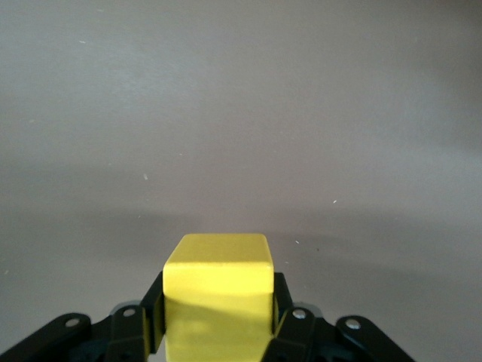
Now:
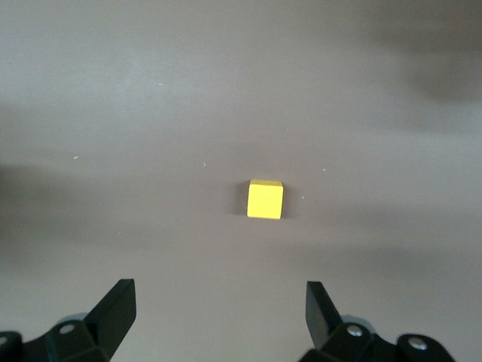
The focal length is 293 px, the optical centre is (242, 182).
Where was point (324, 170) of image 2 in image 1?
[333, 203]
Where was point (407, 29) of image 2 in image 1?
out of view
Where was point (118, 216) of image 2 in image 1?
[6, 246]
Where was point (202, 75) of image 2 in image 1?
[150, 34]
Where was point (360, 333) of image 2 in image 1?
on the gripper
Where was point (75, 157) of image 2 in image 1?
out of view
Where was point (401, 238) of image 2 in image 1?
[444, 319]
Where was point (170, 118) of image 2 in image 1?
[96, 99]
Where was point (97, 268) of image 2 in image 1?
out of view
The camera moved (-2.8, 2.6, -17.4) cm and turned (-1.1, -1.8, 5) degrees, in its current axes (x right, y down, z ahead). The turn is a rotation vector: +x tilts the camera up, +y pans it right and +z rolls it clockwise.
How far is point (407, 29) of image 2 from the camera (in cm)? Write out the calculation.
Match in image 1: out of view, so can't triangulate
Depth ≈ 41.7 cm
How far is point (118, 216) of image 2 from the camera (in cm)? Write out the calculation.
Match in image 1: (6, 246)
Lens distortion: small
Corrected for the turn = (6, 246) rotated by (1.1, 1.8, -5) degrees = (28, 258)
Shift in x = 28 - 118 = -90 px
Pixels from centre = 28 - 242 = -214 px
Depth = (focal length × move right - pixels from centre × move ahead) / shift = (293 × (-2.8) - (-214) × (-17.4)) / (-90) = (-820.4 - 3723.6) / (-90) = -4544 / (-90) = 50.5 cm
